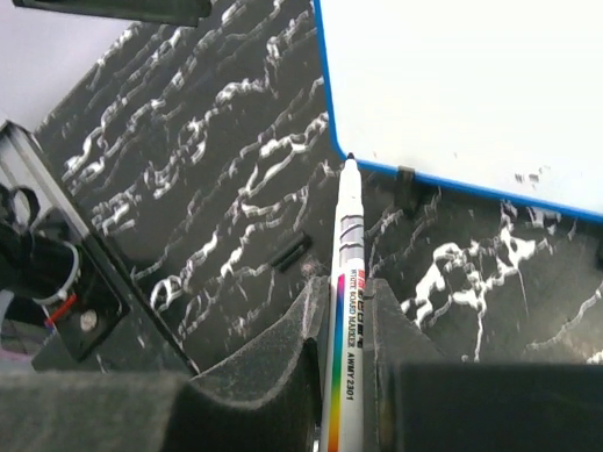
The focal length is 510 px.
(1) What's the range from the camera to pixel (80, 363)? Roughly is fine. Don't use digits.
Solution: Five hundred eight millimetres.
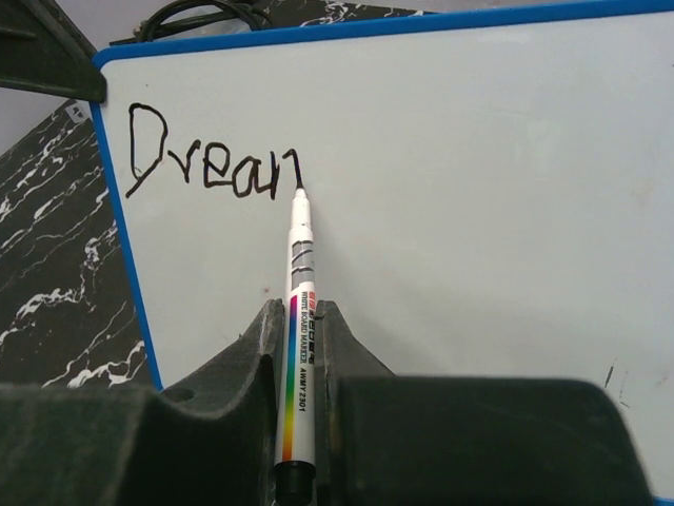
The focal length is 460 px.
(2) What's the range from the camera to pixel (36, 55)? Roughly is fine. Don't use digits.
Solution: Two hundred one millimetres.
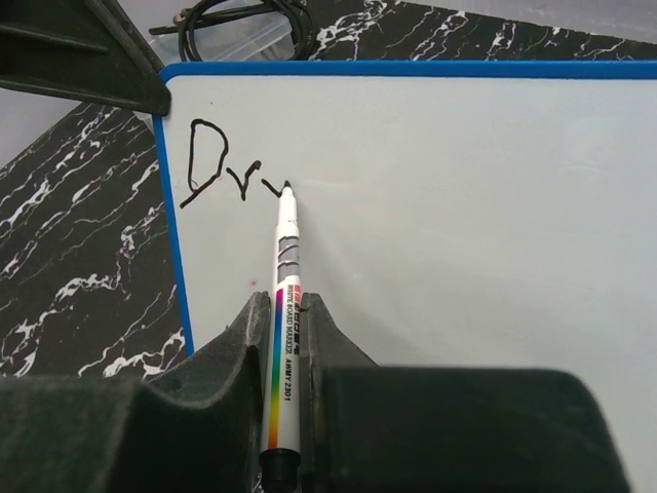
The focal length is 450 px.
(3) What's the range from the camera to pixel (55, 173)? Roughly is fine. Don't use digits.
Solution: Five hundred two millimetres.
